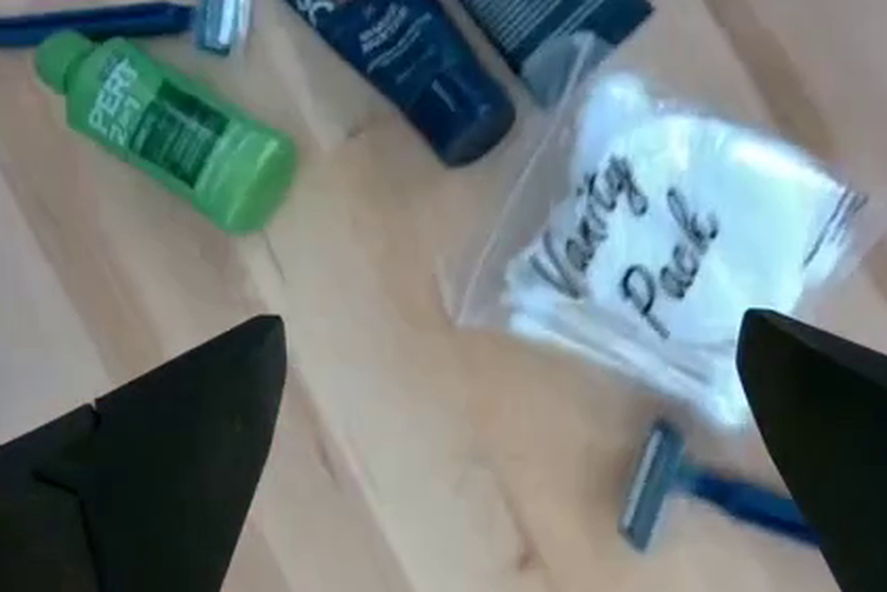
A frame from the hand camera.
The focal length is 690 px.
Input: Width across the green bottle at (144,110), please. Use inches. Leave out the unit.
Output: 1.3
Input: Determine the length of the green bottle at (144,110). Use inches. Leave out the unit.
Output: 4.0
